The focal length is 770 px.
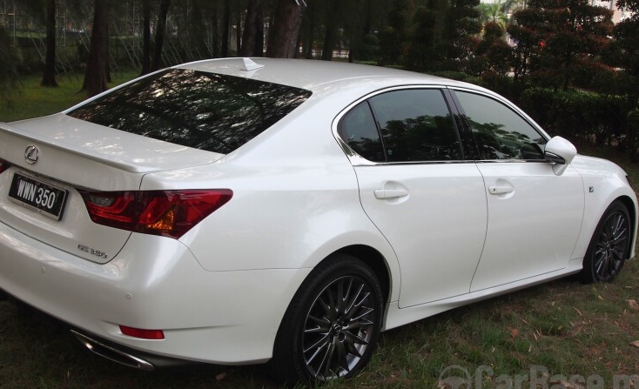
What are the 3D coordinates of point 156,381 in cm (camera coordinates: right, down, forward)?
(-79, 90, 369)

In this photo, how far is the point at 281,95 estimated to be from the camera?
155 inches

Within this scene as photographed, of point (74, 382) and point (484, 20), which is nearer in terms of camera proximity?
point (74, 382)

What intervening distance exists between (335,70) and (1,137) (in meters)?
1.87

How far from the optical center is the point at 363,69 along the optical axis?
465cm

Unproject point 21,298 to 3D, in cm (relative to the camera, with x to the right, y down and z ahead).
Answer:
(-132, 46, 338)

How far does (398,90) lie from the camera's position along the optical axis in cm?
430

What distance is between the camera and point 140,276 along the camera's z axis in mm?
3019

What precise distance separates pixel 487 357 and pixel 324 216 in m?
1.46

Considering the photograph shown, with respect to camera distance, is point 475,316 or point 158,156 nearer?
point 158,156

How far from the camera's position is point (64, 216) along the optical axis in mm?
3284

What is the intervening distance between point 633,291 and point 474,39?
1487cm

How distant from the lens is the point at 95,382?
3.62 meters

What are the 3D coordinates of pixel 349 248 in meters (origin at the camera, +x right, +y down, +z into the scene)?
(0.14, 0.26, 3.70)

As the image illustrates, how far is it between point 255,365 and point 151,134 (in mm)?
1214

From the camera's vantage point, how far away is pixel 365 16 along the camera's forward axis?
52.9ft

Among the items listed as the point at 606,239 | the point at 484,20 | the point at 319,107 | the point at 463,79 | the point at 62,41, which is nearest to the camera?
the point at 319,107

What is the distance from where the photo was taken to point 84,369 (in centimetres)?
372

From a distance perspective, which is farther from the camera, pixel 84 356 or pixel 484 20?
pixel 484 20

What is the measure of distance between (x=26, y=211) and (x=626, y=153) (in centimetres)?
1140

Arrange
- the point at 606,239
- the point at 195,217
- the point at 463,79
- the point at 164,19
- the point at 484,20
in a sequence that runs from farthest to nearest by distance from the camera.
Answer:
the point at 484,20 > the point at 463,79 > the point at 164,19 > the point at 606,239 > the point at 195,217

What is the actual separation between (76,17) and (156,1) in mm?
2237

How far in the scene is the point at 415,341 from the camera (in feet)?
14.6
